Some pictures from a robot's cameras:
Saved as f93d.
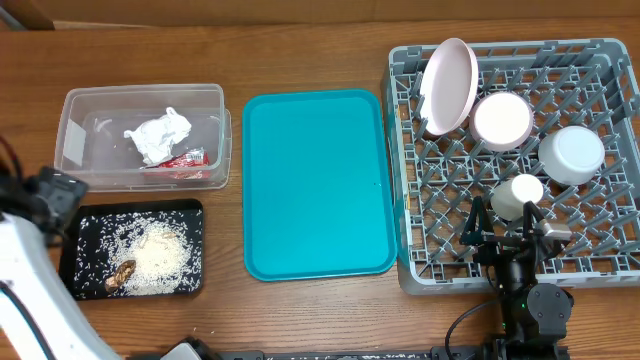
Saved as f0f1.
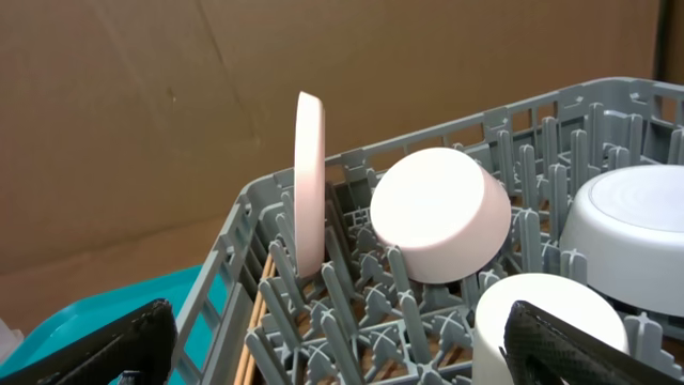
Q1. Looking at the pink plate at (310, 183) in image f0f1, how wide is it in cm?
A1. 2 centimeters

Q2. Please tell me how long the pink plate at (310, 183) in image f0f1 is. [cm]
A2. 16 centimeters

